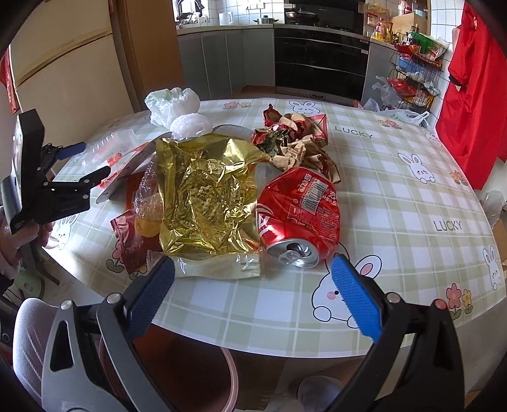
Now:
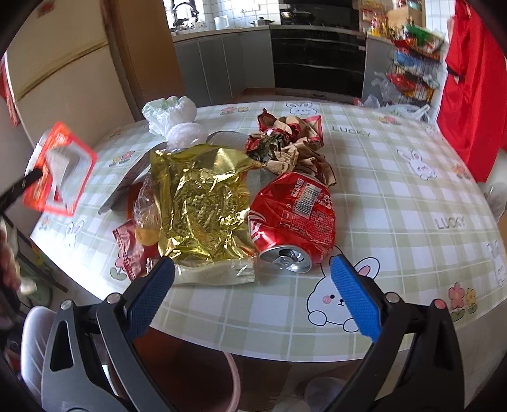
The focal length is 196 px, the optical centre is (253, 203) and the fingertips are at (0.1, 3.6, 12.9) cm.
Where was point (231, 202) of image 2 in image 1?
[239, 195]
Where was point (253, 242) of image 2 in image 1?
[261, 235]
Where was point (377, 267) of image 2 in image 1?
[379, 265]
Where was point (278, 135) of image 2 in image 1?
[284, 131]
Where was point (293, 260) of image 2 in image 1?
[300, 254]
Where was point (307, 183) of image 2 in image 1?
[314, 179]
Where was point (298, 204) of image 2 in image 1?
[304, 199]
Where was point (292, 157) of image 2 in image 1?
[299, 152]
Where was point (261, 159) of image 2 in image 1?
[268, 154]
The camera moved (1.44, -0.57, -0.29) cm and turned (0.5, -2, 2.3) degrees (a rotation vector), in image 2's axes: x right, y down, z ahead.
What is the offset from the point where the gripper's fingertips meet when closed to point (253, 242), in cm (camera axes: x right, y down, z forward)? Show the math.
Same point in image 1: (261, 235)
Lens distortion: small
Without the rotation = (261, 235) rotated by (-0.5, 2, -2.3) degrees = (269, 236)
Disparity in x = 269 - 253 = 16 px
Pixels from centre = 269 - 253 = 16 px
Depth = (focal length · move right - pixels from centre · move ahead) / disparity = (196 · 1.44 - 16 · (-0.29)) / 16 = (282.24 - (-4.64)) / 16 = 286.88 / 16 = 17.9 cm
Right of the camera = (x - centre x) · depth / focal length = (253 - 253) · 17.9 / 196 = 0.0 cm
Down from the camera = (y - centre y) · depth / focal length = (242 - 203) · 17.9 / 196 = 3.6 cm
Offset = (right, down, depth) - fingertips = (0.0, 3.6, 17.9) - (0.1, 3.6, 12.9) = (-0.1, 0.0, 5.0) cm
Would the fingertips close on that exact spot? no
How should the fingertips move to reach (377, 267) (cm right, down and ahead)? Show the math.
Same point in image 1: (379, 265)
Lens distortion: too large to triangulate
Depth by eye ≈ 18.3 cm
Right of the camera ≈ 14.3 cm
Down from the camera ≈ 7.4 cm
Offset = (right, down, depth) - fingertips = (14.3, 7.4, 18.3) - (0.1, 3.6, 12.9) = (14.2, 3.8, 5.4) cm
Would the fingertips close on that exact spot? no
